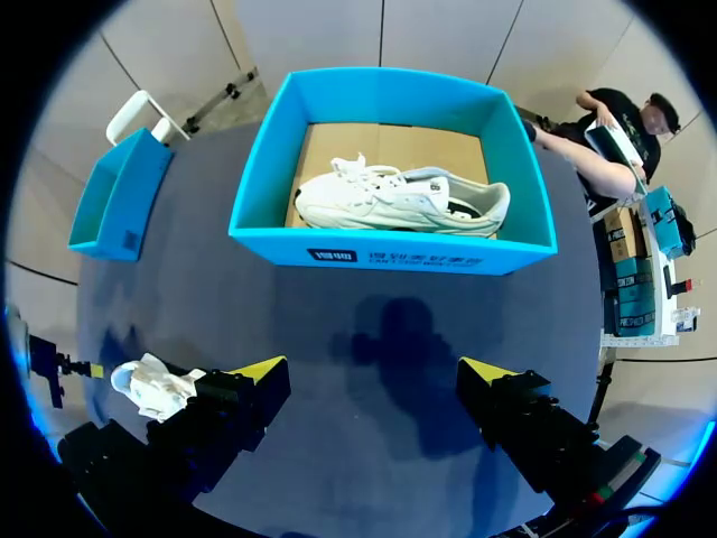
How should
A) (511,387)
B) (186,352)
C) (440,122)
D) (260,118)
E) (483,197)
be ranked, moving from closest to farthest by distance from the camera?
(511,387)
(483,197)
(186,352)
(440,122)
(260,118)

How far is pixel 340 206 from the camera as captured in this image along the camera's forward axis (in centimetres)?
28.8

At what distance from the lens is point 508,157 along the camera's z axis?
30.5 centimetres

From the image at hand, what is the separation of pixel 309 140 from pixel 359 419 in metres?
0.49

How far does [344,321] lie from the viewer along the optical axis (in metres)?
0.34

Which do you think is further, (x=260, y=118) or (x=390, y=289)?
(x=260, y=118)

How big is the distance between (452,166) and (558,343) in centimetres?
39.0

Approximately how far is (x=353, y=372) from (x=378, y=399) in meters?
0.06

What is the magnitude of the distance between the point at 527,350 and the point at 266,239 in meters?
0.42

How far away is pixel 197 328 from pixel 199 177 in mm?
323

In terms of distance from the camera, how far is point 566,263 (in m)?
0.36

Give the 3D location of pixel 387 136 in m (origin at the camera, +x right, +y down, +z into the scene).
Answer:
(0.025, -0.264, 0.390)

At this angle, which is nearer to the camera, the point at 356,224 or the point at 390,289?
the point at 356,224

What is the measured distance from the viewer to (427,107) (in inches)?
13.43

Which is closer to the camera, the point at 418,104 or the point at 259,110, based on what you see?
the point at 418,104

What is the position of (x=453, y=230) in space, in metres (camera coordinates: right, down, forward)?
(0.098, -0.056, 0.278)

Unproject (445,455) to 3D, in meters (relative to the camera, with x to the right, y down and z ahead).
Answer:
(0.119, 0.300, 0.296)

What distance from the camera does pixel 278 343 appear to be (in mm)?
328

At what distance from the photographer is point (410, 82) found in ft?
0.95

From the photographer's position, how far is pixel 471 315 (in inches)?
13.39

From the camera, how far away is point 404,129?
39.4 centimetres

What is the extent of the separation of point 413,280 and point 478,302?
0.363 feet

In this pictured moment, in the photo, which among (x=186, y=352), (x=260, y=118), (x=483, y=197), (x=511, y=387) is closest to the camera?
(x=511, y=387)
